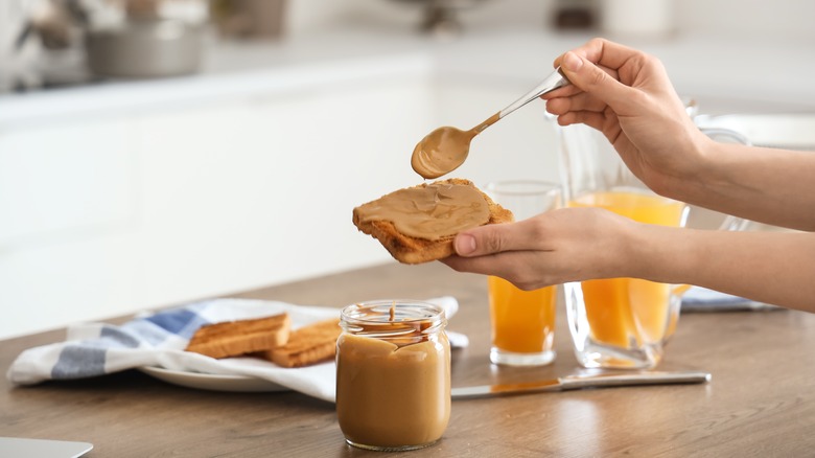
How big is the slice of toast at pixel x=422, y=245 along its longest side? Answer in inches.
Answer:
About 4.2 inches
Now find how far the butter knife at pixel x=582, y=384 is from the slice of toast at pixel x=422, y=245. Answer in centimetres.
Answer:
About 19.4 centimetres
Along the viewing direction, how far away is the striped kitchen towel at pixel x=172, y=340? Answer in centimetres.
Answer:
About 147.3 centimetres
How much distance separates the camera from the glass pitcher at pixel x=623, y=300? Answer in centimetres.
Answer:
About 144.5 centimetres
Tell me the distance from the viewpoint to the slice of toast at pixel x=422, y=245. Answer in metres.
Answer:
About 1.302 metres
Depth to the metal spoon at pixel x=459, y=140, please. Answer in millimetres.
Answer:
About 1462 millimetres
